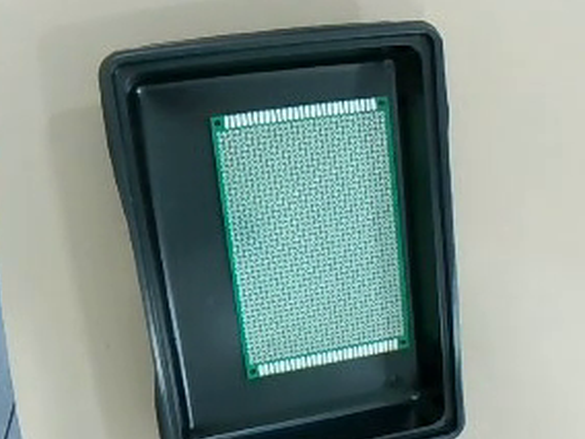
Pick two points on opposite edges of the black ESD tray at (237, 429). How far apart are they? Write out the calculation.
Physical size ≈ 13.1 cm
Edges: (139, 274), (450, 234)
Apparent size = sqrt((450 - 139)^2 + (274 - 234)^2) = 314 px
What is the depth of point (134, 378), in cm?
33.0
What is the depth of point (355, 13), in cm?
31.0
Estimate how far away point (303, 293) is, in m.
0.335
